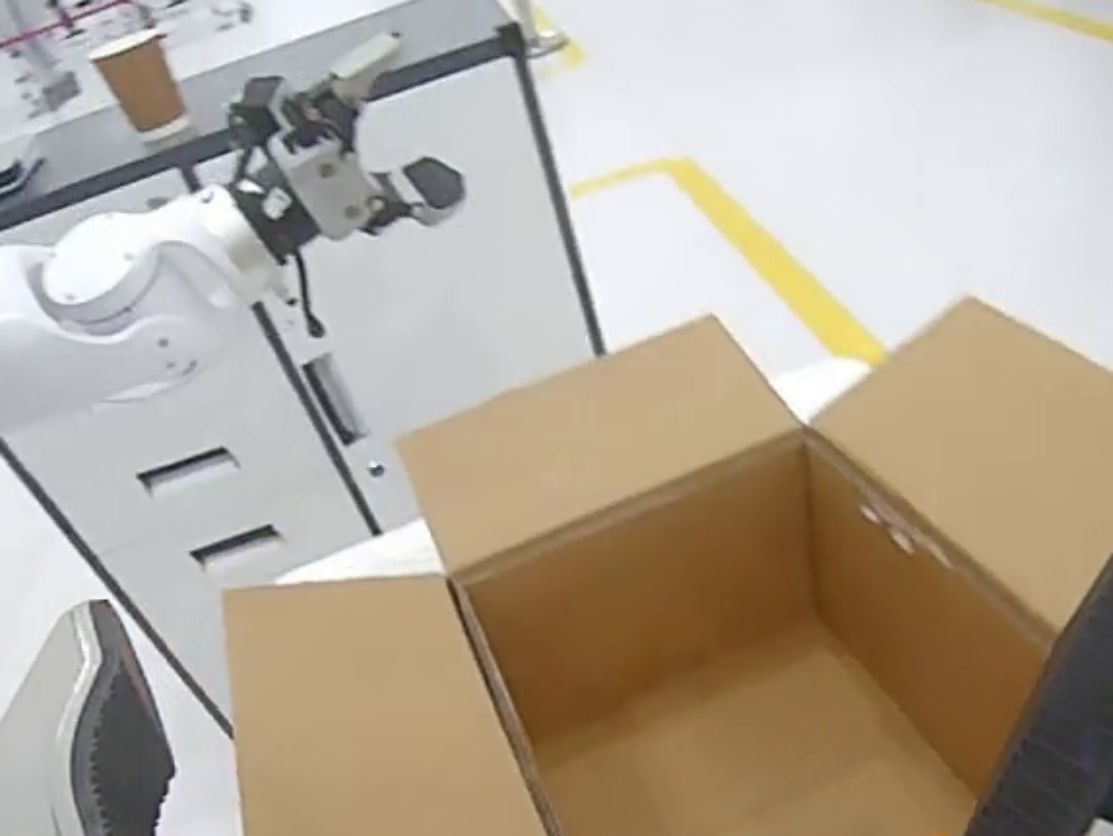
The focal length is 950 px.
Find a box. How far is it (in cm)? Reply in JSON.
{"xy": [642, 553], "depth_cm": 55.8}
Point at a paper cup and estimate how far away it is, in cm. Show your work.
Location: (140, 90)
Edges: (124, 38), (155, 136)
Apparent size = sqrt((155 - 124)^2 + (136 - 38)^2) = 103 px
True size ≈ 9.7 cm
Distance from the camera = focal length * true size / apparent size = 950 * 9.7 / 103 = 89.5 cm
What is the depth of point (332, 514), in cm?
126.3
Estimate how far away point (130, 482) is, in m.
1.166
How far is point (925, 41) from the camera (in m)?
3.061
